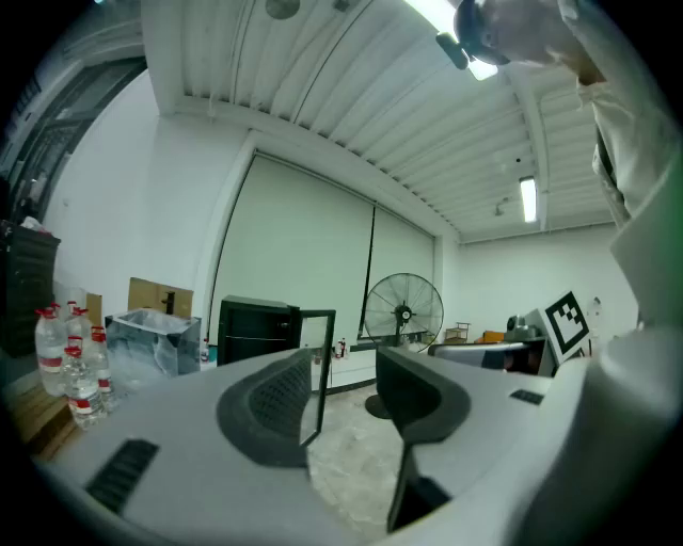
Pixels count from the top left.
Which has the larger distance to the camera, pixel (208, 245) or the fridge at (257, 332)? pixel (208, 245)
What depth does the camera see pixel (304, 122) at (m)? 1.40 m
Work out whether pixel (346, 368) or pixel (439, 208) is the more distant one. pixel (439, 208)
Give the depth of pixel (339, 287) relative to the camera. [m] 1.91 m
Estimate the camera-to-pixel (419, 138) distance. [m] 1.41 m
